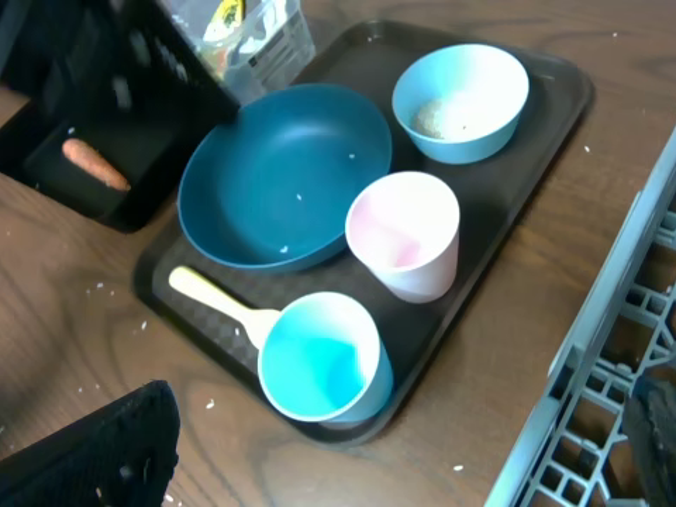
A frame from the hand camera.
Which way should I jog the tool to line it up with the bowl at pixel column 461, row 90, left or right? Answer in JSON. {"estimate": "right"}
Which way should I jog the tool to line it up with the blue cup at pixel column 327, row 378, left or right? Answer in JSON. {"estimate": "left"}
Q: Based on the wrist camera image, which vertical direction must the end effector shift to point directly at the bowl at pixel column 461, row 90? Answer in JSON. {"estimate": "up"}
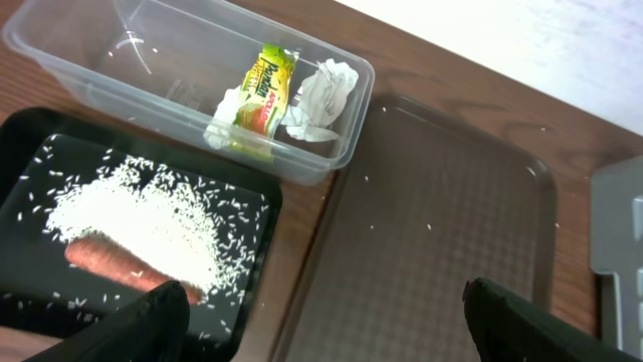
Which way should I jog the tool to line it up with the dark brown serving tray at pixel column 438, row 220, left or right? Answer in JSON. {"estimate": "right"}
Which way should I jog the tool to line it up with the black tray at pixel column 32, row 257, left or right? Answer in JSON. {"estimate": "left"}
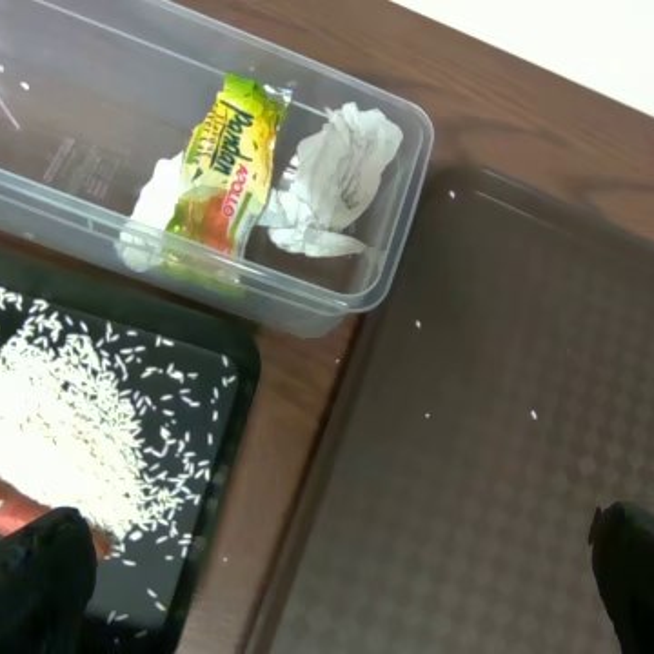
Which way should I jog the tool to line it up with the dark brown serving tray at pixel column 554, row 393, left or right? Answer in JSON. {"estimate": "right"}
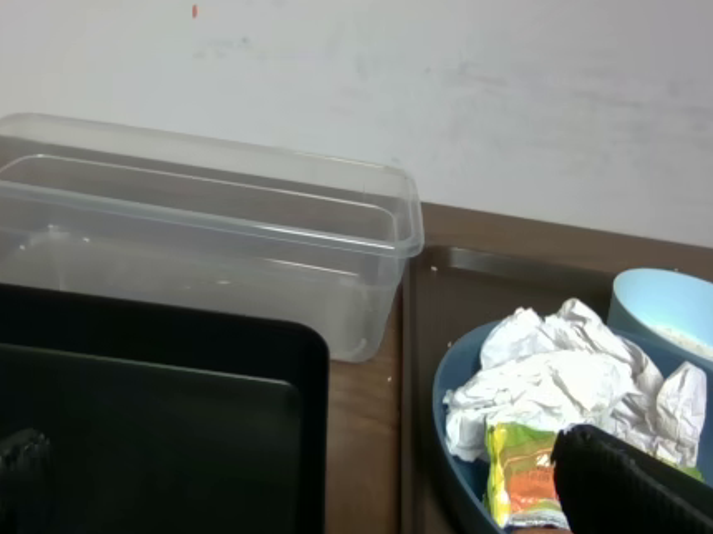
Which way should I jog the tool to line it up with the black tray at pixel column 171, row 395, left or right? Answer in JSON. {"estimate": "left"}
